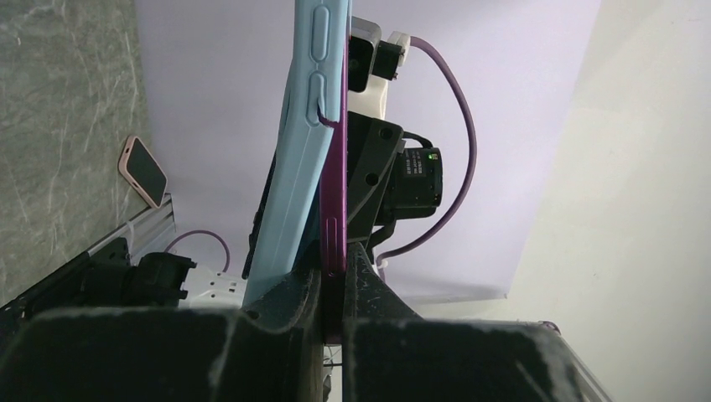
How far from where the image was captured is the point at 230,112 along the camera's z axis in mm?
726

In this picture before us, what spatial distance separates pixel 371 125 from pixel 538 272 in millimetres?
980

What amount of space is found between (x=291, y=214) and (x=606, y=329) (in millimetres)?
1377

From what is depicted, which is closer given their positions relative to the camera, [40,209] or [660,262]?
[40,209]

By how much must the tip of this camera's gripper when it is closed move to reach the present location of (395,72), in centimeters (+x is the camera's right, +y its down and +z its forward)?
(3.4, -10.7, 9.8)

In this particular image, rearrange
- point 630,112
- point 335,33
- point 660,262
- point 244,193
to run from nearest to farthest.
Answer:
point 335,33, point 244,193, point 630,112, point 660,262

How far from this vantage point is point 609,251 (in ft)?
3.34

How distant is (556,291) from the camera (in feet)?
3.48

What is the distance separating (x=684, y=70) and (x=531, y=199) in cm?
45.1

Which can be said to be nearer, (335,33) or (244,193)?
(335,33)

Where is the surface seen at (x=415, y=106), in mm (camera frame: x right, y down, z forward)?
(126, -200, 749)

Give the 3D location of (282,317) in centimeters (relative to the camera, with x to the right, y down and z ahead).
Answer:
(-1.5, 2.3, 7.2)

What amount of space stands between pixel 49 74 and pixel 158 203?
0.32 metres

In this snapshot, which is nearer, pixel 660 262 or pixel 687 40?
pixel 687 40

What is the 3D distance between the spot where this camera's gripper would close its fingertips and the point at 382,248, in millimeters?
755

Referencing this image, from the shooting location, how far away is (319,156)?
95 millimetres

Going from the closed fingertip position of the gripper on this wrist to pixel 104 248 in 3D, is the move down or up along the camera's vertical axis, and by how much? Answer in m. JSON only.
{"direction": "down", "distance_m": 0.053}

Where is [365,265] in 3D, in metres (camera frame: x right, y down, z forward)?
(0.003, 0.019, 0.111)

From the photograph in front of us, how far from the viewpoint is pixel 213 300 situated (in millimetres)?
514

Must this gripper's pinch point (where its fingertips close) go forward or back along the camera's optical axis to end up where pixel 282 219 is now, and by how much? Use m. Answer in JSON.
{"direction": "back", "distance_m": 0.050}

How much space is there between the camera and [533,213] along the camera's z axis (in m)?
0.91

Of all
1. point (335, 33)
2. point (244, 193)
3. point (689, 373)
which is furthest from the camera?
point (689, 373)

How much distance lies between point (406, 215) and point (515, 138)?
0.57 metres

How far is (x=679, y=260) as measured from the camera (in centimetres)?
104.4

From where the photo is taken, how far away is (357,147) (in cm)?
23.3

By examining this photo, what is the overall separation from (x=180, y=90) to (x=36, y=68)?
11.26 inches

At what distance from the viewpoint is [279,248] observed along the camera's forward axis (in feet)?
0.34
